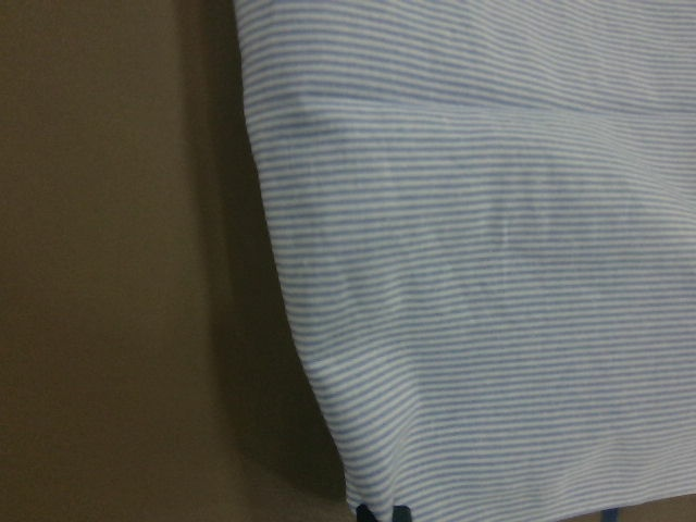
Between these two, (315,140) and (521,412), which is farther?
(521,412)

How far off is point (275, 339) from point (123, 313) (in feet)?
0.14

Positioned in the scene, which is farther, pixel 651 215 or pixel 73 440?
pixel 651 215

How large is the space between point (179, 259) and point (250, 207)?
0.085 feet

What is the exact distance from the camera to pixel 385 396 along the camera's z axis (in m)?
0.15

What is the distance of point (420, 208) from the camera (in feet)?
0.50

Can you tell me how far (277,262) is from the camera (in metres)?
0.15

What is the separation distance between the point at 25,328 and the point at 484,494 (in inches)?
5.86

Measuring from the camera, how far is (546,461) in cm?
17.5

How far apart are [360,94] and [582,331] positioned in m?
0.11

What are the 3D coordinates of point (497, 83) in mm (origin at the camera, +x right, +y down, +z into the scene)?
(50, -61, 170)

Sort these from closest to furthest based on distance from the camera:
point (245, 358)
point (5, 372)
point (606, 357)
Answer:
point (5, 372) → point (245, 358) → point (606, 357)

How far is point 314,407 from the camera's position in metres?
0.16

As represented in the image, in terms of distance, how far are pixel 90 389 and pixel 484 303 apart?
0.391 ft

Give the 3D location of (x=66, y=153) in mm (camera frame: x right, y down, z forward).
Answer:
(-74, -29, 133)

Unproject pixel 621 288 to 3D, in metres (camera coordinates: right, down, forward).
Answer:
(0.099, 0.009, 0.183)

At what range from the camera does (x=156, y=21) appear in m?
0.14

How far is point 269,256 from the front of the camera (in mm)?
155

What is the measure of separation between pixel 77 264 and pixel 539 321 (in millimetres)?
144

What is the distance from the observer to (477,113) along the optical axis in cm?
16.5

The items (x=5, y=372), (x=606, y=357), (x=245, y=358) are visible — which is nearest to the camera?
(x=5, y=372)

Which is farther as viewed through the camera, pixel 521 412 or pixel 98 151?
pixel 521 412

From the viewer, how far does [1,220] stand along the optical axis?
0.13 metres
